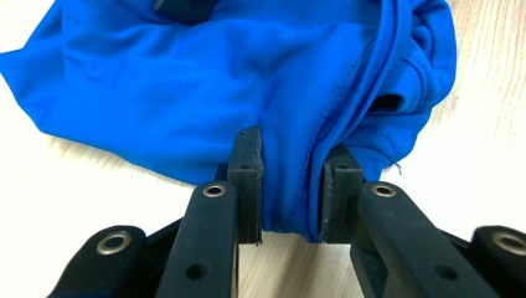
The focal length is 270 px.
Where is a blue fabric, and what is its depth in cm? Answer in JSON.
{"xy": [329, 71], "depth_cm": 8.4}
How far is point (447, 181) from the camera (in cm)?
10.6
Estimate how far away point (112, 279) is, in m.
0.050
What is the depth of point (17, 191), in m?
0.123
